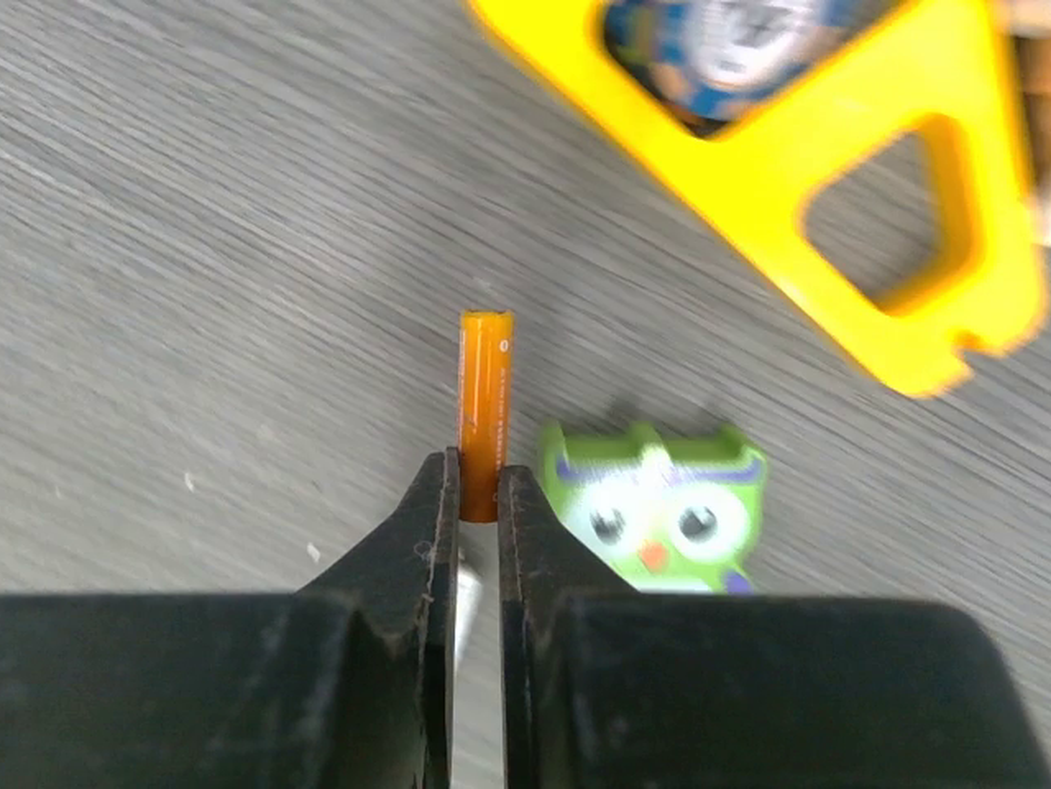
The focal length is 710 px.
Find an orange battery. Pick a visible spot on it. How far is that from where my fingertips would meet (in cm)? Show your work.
Where the fingertips would meet: pixel (480, 477), depth ≈ 14.9 cm
Orange battery: pixel (488, 327), depth ≈ 13.8 cm
Forward = object depth − fingertip depth = 13.8 − 14.9 = -1.1 cm
Right of the fingertips ≈ 0.2 cm
Down from the fingertips ≈ -3.0 cm
Distance = √(forward² + right² + down²) = √((-1.1)² + 0.2² + (-3.0)²) = 3.2 cm
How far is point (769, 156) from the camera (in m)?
0.141
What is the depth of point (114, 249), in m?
0.159
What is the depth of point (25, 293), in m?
0.162
